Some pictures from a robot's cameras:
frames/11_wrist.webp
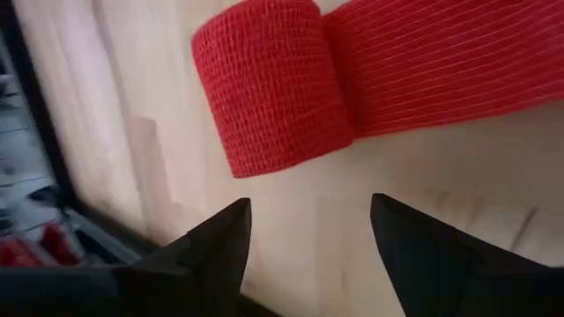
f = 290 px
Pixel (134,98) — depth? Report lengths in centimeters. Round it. 21 cm
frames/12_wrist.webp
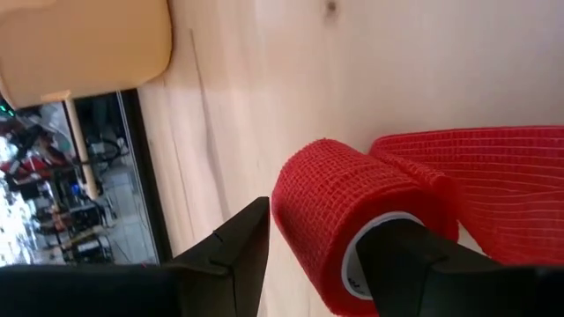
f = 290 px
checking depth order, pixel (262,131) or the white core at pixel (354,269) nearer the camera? The white core at pixel (354,269)
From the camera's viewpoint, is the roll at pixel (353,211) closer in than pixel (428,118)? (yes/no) Yes
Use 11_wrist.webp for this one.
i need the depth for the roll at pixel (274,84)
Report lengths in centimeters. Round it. 9 cm
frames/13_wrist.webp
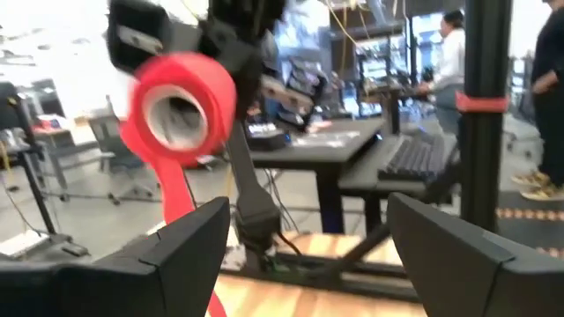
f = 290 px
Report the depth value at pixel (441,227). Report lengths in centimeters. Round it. 8 cm
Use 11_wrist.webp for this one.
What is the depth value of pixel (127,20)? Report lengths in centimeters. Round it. 19 cm
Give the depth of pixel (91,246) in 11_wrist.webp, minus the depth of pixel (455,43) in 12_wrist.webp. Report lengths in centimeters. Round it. 26 cm
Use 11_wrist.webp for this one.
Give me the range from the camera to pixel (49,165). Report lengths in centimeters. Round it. 35 cm
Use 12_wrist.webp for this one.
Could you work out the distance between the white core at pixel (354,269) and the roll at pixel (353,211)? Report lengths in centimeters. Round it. 2 cm
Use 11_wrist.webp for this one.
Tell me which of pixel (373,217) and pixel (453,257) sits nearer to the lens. Pixel (453,257)
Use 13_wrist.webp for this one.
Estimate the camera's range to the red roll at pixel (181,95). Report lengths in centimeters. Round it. 14 cm
